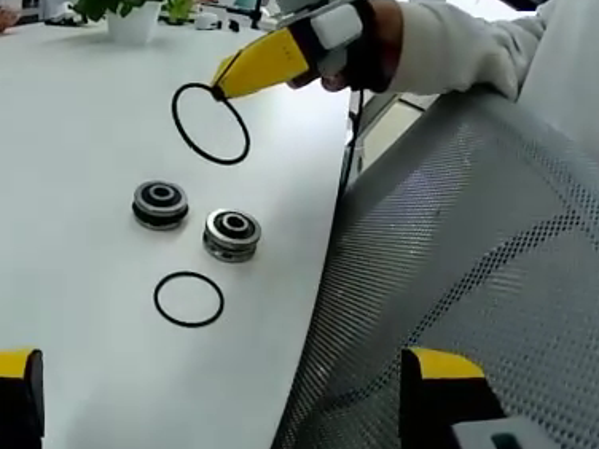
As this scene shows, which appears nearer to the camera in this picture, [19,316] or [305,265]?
[19,316]

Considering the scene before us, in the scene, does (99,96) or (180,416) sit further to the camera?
(99,96)

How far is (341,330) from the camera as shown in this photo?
0.235m

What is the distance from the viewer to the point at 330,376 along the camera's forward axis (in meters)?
0.205

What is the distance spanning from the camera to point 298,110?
1.902 ft

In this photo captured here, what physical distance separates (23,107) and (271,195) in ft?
1.166

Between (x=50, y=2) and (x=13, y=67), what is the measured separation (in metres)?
0.790

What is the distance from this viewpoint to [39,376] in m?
0.076

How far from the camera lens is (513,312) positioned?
141 mm

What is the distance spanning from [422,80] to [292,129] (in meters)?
0.255

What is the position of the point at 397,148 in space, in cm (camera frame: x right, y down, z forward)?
(11.0, -8.0, 35.3)

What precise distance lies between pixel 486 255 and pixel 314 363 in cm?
13.4

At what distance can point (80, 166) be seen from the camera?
262 mm

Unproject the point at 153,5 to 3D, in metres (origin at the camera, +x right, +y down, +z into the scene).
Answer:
(-0.357, -0.575, 0.679)

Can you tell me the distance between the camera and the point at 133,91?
0.442 m

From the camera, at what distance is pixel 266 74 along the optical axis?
6.13 inches

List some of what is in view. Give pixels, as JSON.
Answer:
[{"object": "held ring", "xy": [211, 123]}]
